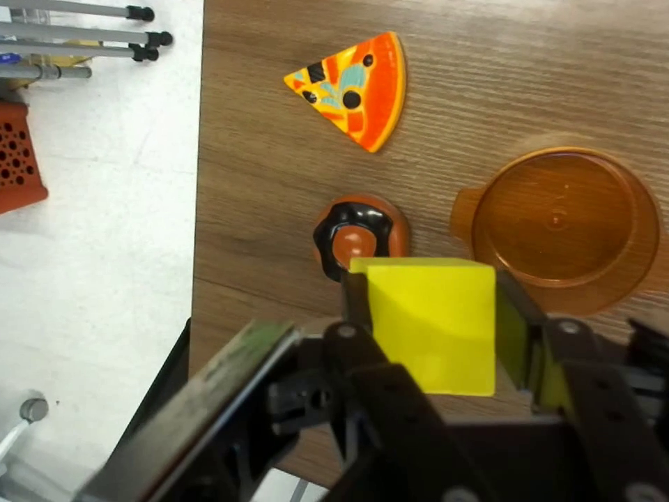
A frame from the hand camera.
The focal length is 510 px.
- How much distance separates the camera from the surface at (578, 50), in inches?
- 10.1 inches
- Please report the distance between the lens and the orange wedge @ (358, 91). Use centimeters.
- 28.3 centimeters
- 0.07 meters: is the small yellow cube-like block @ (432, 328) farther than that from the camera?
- yes
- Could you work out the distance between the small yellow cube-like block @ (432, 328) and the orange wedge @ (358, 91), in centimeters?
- 16.9 centimeters
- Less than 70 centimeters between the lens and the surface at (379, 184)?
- yes
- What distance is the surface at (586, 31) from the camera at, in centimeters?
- 25.2 centimeters
